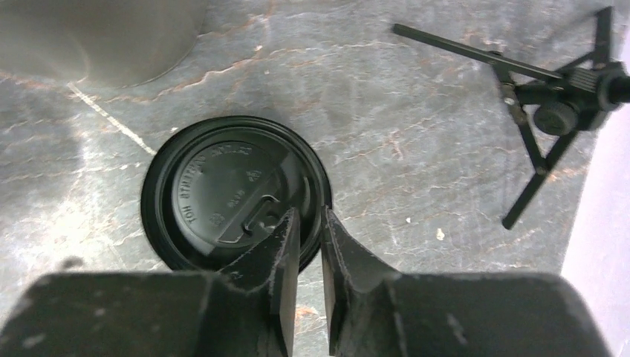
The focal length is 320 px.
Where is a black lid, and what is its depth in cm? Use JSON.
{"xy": [230, 193], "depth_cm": 16.9}
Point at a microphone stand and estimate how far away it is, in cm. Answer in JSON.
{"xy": [550, 111], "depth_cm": 18.6}
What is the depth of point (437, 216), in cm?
25.2
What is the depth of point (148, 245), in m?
0.19
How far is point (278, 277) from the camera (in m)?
0.07
